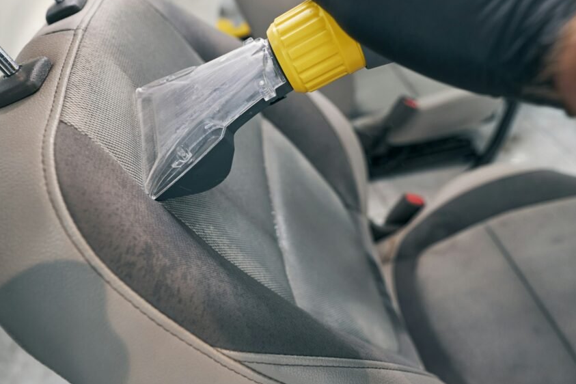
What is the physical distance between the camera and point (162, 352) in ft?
1.09

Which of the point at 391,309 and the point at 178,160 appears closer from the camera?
the point at 178,160

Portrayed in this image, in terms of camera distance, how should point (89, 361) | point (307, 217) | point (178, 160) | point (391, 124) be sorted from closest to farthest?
point (89, 361) → point (178, 160) → point (307, 217) → point (391, 124)

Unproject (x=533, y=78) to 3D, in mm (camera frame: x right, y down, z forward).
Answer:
(176, -81, 304)

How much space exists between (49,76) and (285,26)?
227mm

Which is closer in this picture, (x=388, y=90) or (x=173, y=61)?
(x=173, y=61)

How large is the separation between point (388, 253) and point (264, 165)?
16.8 inches

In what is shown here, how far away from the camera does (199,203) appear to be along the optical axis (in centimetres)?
44

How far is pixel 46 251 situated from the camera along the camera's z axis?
31 centimetres

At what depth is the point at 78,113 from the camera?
36 centimetres

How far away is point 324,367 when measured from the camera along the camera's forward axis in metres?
0.41

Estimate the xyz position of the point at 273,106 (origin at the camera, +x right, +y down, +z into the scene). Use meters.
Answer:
(-0.03, -0.15, 0.72)

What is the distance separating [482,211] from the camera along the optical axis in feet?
2.85

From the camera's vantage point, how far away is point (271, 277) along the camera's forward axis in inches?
18.6

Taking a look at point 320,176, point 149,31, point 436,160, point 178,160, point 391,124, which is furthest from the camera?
point 436,160

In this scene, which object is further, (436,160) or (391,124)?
(436,160)

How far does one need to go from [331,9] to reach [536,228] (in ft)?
2.27

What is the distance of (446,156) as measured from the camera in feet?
5.01

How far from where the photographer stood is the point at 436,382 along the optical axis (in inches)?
20.6

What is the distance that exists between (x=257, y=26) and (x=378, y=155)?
0.63 m

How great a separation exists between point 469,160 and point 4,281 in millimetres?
1547

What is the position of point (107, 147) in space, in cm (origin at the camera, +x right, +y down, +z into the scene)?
(-16, -4, 37)

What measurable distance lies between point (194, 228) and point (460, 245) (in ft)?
2.04
